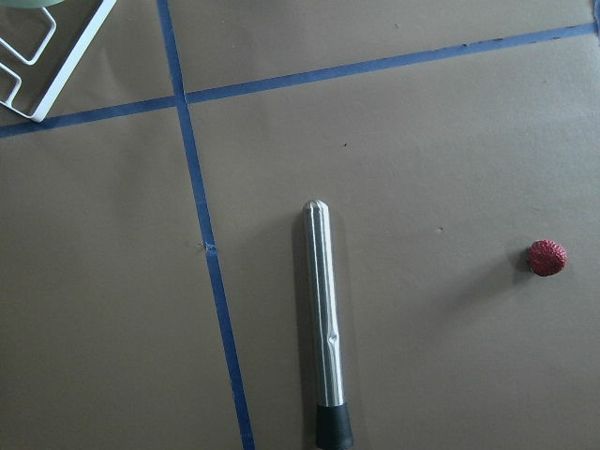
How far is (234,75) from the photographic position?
0.392m

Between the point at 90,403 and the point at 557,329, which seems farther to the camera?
the point at 557,329

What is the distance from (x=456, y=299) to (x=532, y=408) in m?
0.120

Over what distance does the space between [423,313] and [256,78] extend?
0.260 metres

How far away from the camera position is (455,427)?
1.274 feet

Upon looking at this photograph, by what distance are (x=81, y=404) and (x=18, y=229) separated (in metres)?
0.160

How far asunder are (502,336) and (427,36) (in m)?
0.284

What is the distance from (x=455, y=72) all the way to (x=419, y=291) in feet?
0.671

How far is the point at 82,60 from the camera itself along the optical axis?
1.261ft

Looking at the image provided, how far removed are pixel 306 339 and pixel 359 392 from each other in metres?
0.066

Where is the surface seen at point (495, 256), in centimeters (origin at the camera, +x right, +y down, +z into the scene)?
(17.8, 2.6, 39.8)

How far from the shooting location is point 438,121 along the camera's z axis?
0.401 m

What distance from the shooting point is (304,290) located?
1.270 feet

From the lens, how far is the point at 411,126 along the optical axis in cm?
39.9

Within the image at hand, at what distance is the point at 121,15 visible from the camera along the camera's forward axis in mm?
388

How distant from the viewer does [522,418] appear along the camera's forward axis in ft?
1.286

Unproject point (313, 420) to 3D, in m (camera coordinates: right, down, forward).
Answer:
(0.011, 0.169, 0.382)

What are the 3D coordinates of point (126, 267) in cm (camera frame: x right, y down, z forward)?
(-15.1, 3.5, 37.9)

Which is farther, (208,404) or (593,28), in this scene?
(593,28)

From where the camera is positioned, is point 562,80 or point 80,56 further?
point 562,80

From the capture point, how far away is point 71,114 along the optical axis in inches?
15.03
